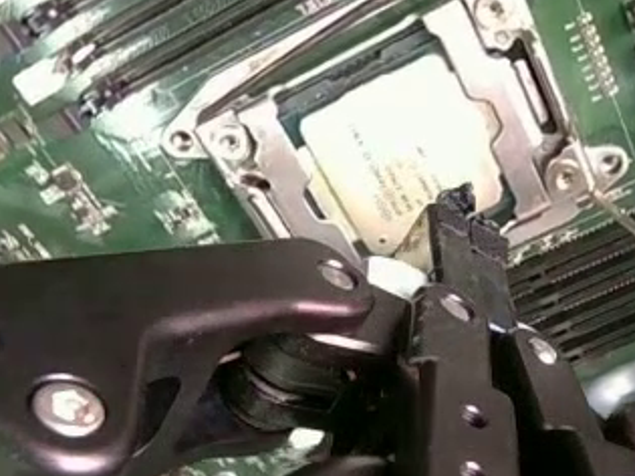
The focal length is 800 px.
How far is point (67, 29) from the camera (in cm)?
17.8
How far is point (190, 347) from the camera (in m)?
0.091
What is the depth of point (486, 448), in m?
0.089
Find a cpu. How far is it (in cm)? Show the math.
Position in the image: (379, 160)
Edge pixels: (318, 196), (486, 117)
Apparent size = √((486 - 318)² + (196 - 117)²) = 186 px
Actual size ≈ 4.6 cm
Depth = focal length × actual size / apparent size = 800 × 4.6 / 186 = 19.8 cm
